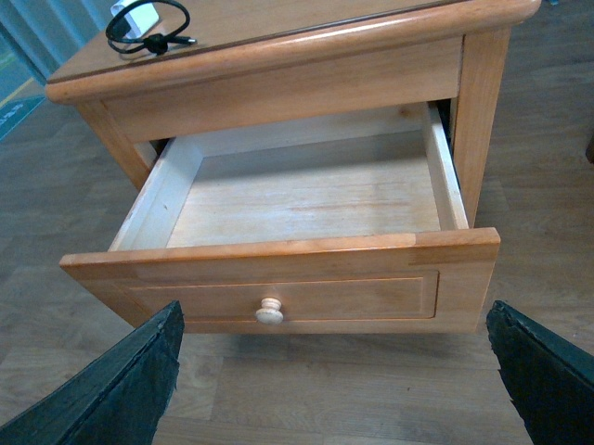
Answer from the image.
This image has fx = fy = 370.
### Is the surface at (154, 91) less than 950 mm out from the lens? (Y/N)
Y

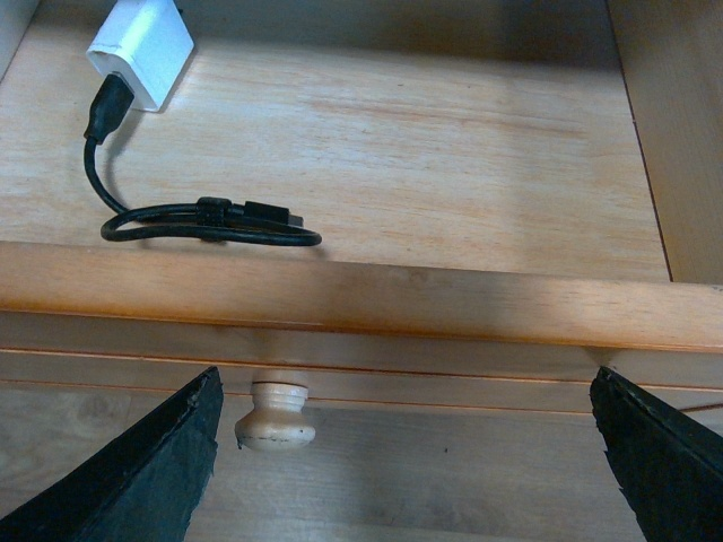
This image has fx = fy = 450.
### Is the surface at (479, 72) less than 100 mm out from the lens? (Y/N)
N

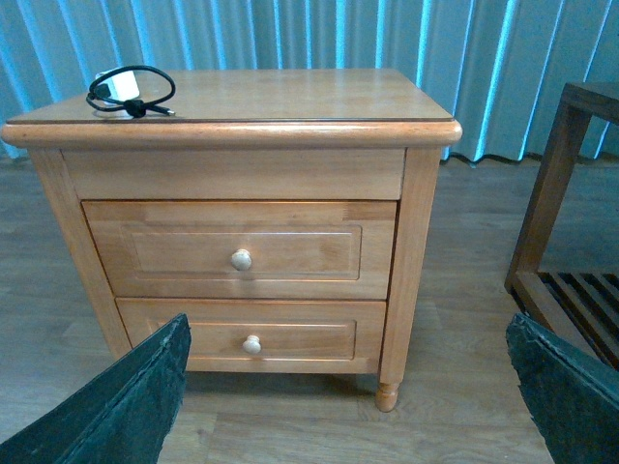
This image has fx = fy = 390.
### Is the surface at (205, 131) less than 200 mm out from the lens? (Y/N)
N

